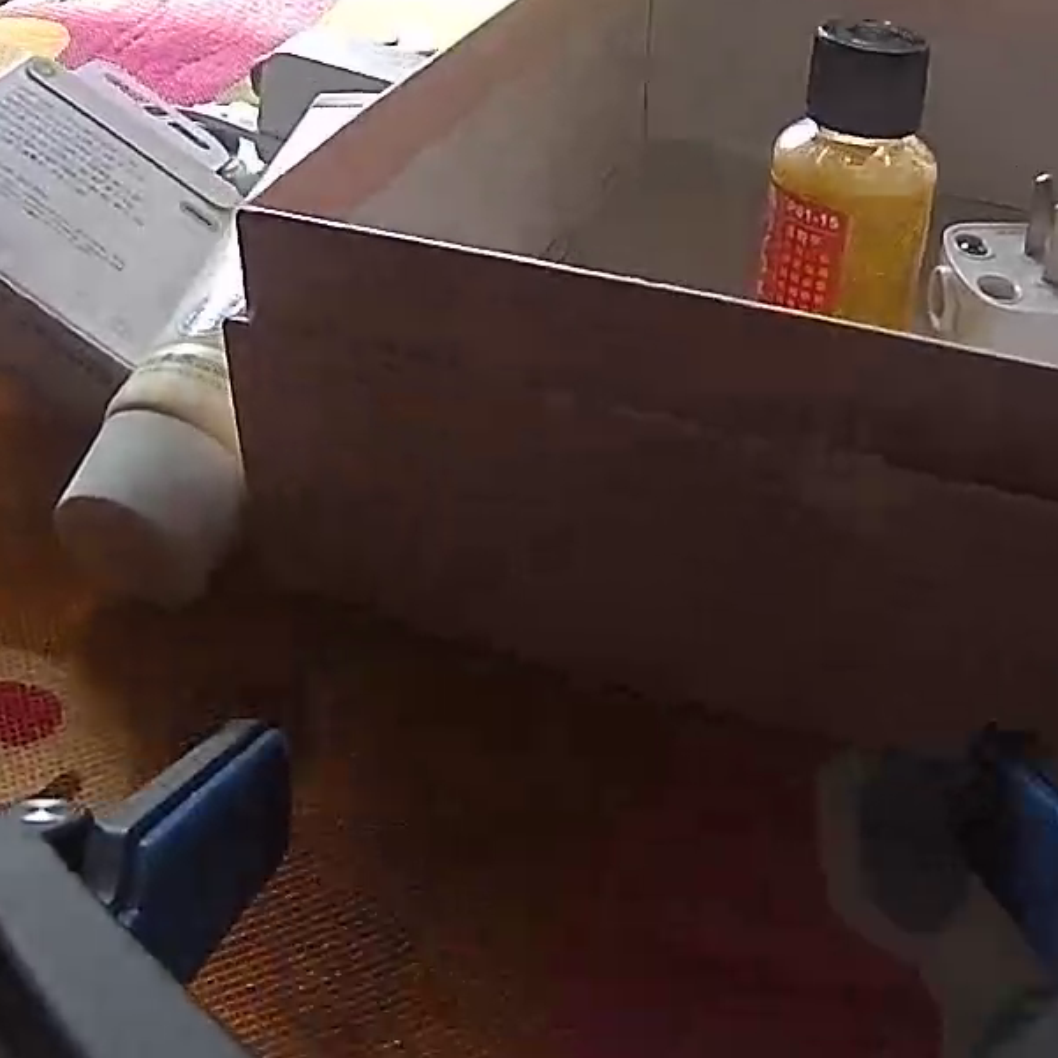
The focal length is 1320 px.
Which side of the white cylindrical tube, left or right from the camera's view, is farther from the black cap at pixel (870,81) for a hand to reach in?
=> Left.
If a vertical line swept across the image from left to right, which would it hit last: the white plug adapter or the black cap at pixel (870,81)?
=> The white plug adapter.
If the robot exchanged the positions of the white plug adapter and the white cylindrical tube, would the white plug adapter appear on the left or right of the white cylindrical tube?
=> Left.
